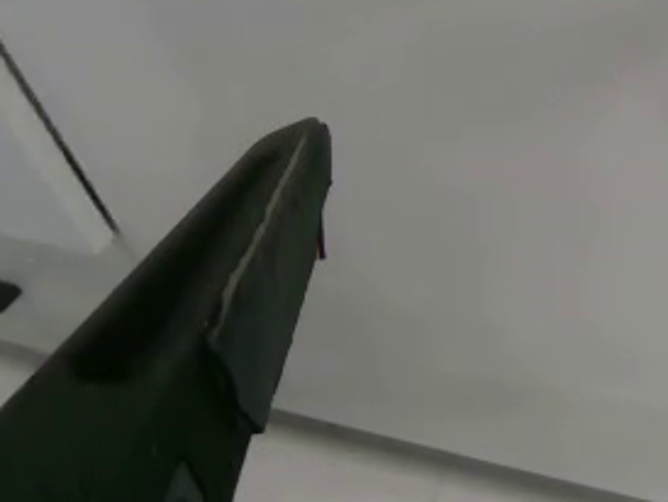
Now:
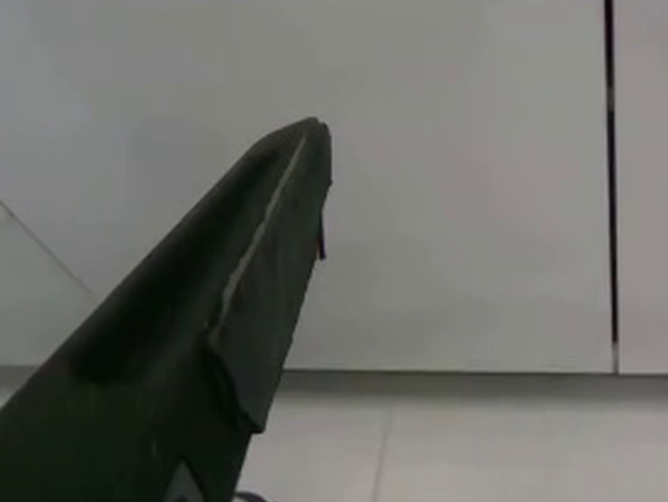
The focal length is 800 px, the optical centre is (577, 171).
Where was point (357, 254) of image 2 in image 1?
[456, 339]
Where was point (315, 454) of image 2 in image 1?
out of view
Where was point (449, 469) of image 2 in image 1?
out of view
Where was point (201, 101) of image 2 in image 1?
[344, 169]
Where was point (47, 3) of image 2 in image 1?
[220, 51]
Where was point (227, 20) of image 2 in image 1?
[396, 103]
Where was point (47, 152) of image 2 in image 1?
[176, 180]
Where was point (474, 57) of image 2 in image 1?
[642, 189]
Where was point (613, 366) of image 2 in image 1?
out of view
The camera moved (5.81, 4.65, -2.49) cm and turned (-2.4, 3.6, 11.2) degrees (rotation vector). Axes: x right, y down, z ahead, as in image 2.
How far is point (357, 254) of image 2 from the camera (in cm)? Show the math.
In image 1: (456, 339)
Lens distortion: small
With the camera's turn undone = (456, 339) rotated by (2.4, -3.6, -11.2) degrees = (438, 331)
Disparity in x = 438 - 357 = 81 px
Pixels from centre = 438 - 577 = -139 px
Depth = (focal length · move right - pixels from centre · move ahead) / disparity = (800 · 5.81 - (-139) · (-2.49)) / 81 = (4648 - 346.11) / 81 = 4301.89 / 81 = 53.1 cm
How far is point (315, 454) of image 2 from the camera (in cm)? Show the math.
In image 1: out of view, so can't triangulate
Estimated depth ≈ 71.2 cm
